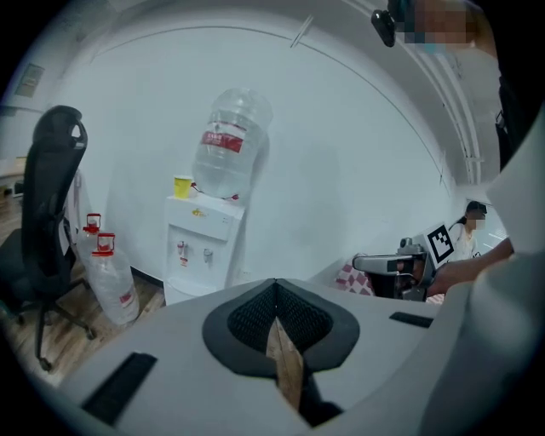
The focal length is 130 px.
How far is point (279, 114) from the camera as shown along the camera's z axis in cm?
63.1

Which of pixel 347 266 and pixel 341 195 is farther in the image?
pixel 347 266

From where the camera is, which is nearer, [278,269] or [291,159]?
[291,159]

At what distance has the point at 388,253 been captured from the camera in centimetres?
102.9

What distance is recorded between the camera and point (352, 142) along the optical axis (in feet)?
2.387

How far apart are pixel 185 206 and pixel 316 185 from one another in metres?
0.698

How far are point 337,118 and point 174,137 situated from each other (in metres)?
1.028

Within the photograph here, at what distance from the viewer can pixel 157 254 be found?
0.703 meters

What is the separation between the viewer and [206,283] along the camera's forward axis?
523mm

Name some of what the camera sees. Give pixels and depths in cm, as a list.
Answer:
- dispenser [199,247]: 48.4 cm

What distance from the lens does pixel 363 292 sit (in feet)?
2.300

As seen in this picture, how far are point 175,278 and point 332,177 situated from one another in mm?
1037

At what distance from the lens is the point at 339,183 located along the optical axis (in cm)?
78.1

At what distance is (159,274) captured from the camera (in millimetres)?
737

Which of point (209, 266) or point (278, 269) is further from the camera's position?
point (278, 269)

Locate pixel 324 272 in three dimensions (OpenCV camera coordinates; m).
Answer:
(0.394, 0.429, 0.928)

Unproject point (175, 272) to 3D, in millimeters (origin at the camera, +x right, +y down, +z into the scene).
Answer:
(-455, 253, 486)

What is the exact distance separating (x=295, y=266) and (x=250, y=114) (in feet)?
3.013
